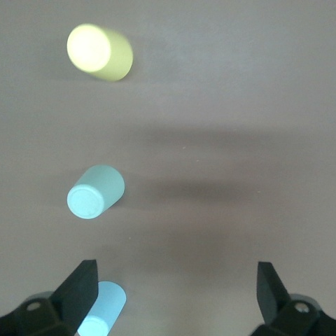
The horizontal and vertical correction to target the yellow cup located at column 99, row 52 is 0.114 meters left and 0.186 meters up.
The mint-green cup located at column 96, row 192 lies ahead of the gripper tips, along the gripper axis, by 0.232 meters.
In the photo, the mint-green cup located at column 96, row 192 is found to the left of the gripper.
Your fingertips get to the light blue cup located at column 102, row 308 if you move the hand 0.158 meters left, 0.224 meters down and 0.293 meters forward.
